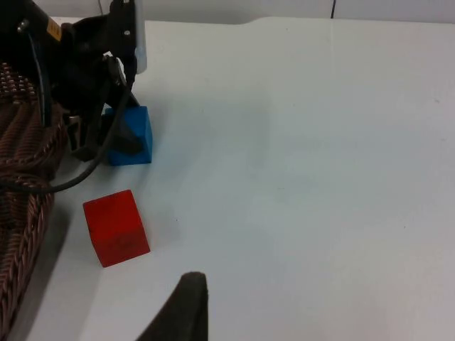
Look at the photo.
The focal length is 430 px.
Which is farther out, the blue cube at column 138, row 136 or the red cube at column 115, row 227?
blue cube
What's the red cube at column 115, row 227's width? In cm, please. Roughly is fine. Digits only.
5
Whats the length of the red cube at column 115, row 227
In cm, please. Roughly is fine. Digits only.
7
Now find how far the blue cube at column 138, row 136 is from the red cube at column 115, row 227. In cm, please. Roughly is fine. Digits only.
12
